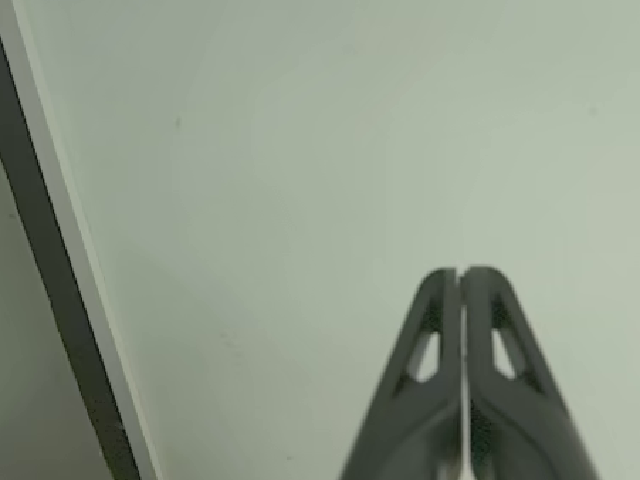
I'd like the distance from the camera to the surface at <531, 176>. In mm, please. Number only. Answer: 687
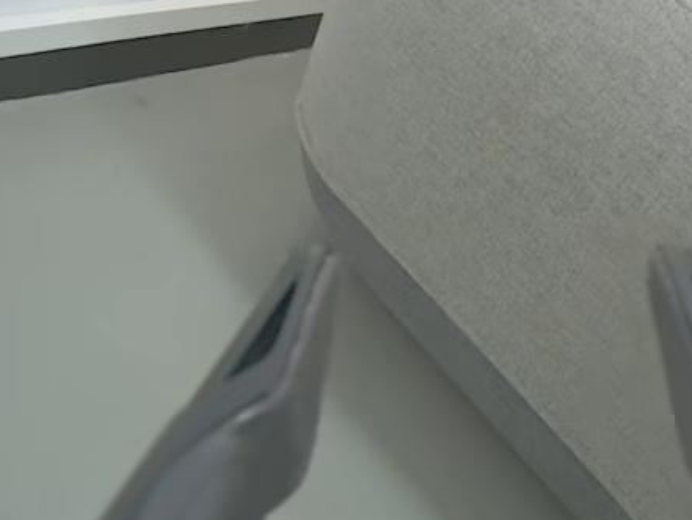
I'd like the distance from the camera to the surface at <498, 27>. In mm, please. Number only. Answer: 364
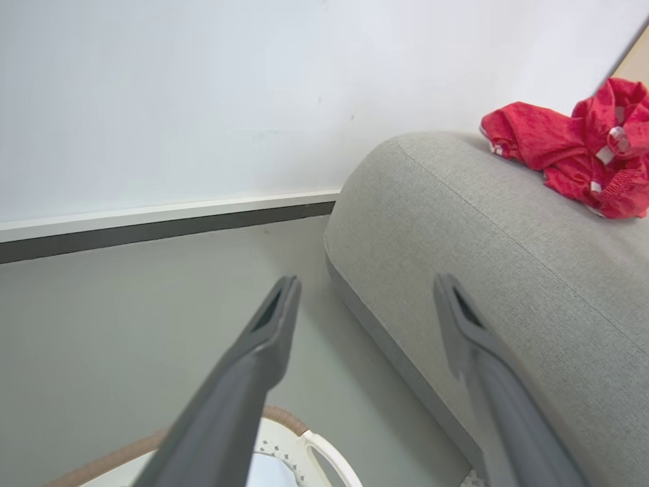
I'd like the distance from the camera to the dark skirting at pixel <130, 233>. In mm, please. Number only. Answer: 602
